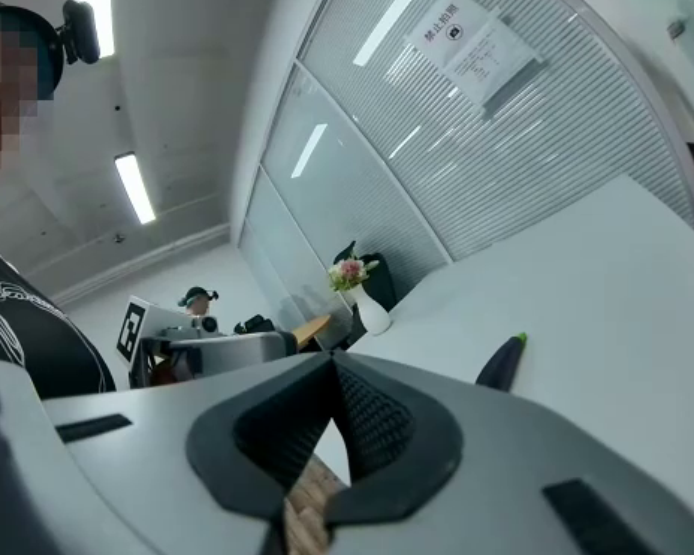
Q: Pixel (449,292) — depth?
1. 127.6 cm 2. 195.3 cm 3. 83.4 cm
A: 3
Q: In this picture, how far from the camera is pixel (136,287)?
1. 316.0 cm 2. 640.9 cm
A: 1
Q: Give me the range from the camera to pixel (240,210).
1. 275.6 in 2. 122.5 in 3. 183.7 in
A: 2
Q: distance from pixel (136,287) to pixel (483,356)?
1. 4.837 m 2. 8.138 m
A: 1
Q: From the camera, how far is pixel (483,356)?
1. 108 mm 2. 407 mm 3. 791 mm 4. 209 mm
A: 2
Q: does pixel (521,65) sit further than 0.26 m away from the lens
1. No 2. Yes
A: 2
